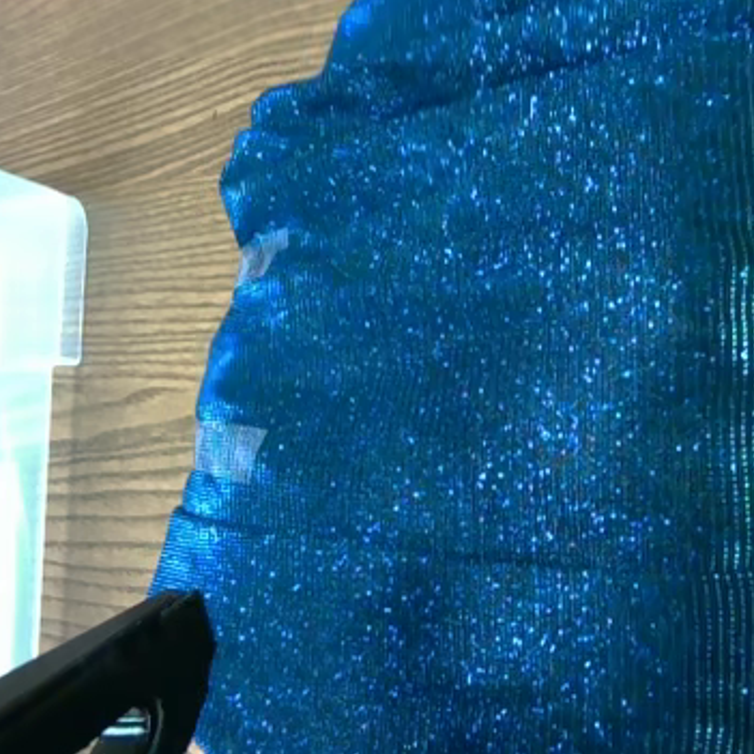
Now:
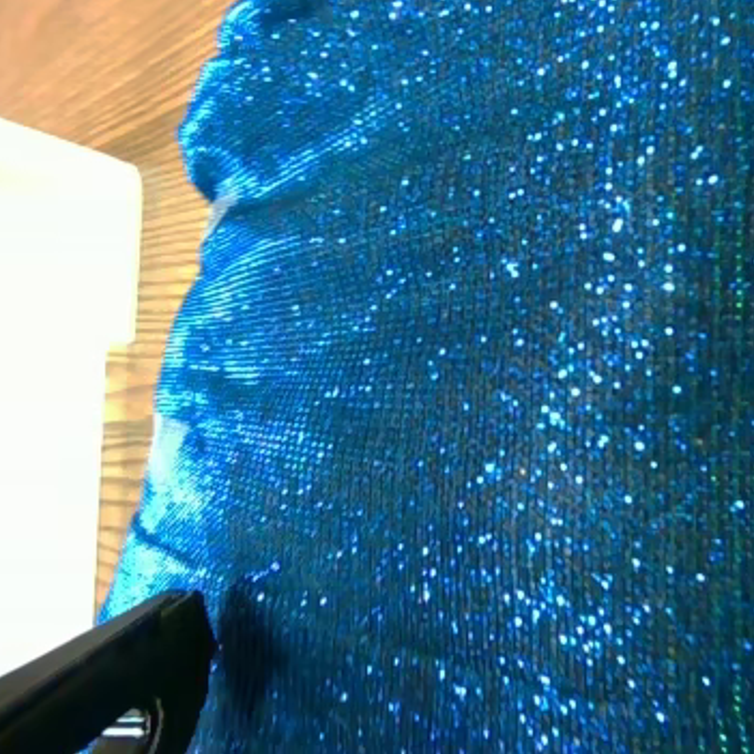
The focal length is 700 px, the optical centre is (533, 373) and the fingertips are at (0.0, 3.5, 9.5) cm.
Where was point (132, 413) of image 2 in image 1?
[80, 431]
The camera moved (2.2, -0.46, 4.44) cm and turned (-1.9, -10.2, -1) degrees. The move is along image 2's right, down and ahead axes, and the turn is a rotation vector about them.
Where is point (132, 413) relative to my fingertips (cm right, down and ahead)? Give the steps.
Same point in image 1: (80, 431)
Lens distortion: small
Without the rotation = (80, 431) rotated by (1.9, 10.2, 1) degrees = (240, 397)
Disparity in x = 240 - 132 = 108 px
Pixels from centre = 240 - 533 = -293 px
Depth = (focal length × move right - pixels from centre × move ahead) / disparity = (700 × 2.2 - (-293) × 4.44) / 108 = (1540 - (-1300.92)) / 108 = 2840.92 / 108 = 26.3 cm
Right of the camera = (x - centre x) × depth / focal length = (132 - 533) × 26.3 / 700 = -15.1 cm
Down from the camera = (y - centre y) × depth / focal length = (413 - 373) × 26.3 / 700 = 1.5 cm
From the fingertips = (right, down, depth) - fingertips = (-15.1, 1.5, 26.3) - (0.0, 3.5, 9.5) = (-15.1, -2.0, 16.8) cm
Between the fingers? no
